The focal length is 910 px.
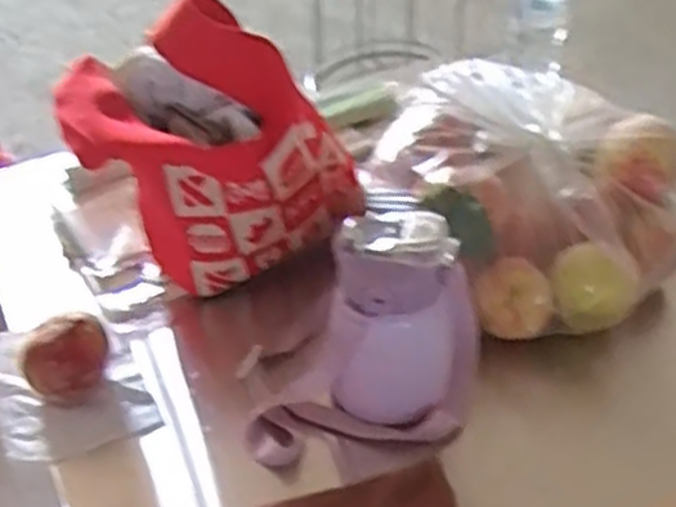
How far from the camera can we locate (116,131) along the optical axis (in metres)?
0.801

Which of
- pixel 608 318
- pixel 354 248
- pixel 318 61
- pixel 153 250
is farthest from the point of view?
pixel 318 61

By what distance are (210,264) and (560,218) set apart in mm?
320

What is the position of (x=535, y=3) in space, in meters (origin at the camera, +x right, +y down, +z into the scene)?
(0.203, -0.254, 0.981)

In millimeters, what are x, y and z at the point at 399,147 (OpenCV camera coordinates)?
(58, -97, 872)

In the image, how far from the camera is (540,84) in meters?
0.865

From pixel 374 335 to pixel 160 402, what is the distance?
0.708ft

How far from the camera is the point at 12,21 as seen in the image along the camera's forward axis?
258.1 cm

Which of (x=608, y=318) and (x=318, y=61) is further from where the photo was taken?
(x=318, y=61)

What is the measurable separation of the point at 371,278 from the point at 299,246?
0.221m

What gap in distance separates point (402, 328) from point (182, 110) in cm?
30.1

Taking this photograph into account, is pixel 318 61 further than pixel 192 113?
Yes

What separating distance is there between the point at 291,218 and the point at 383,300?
0.634 feet

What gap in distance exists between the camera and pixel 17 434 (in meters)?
0.776

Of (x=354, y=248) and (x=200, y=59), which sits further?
(x=200, y=59)

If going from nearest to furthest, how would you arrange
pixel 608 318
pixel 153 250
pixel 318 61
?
1. pixel 608 318
2. pixel 153 250
3. pixel 318 61

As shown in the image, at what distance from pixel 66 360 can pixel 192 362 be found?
0.120 m

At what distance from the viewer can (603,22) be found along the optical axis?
1859 mm

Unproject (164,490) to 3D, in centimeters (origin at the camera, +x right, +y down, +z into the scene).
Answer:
(-14.9, 20.3, 75.5)

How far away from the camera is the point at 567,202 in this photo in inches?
30.54

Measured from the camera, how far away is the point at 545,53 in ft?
3.432

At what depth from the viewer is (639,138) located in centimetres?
81.5

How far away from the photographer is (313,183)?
0.825 metres
